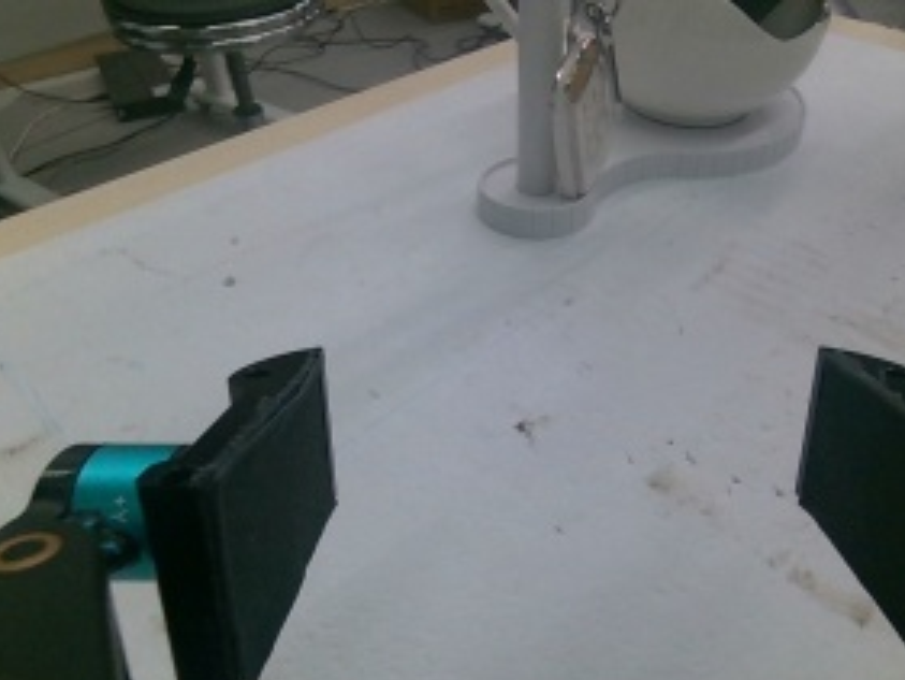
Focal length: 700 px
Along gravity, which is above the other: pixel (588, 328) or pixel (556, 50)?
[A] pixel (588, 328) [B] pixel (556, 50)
[B] pixel (556, 50)

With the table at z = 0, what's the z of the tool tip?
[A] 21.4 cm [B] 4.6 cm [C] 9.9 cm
[C] 9.9 cm

